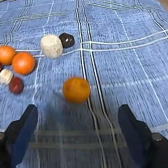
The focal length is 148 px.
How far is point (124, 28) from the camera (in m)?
0.264
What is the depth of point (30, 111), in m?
0.105
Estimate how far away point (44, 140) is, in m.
0.145
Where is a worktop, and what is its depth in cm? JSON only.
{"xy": [139, 46], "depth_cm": 23.1}
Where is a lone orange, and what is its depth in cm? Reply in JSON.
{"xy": [76, 89], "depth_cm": 16.0}
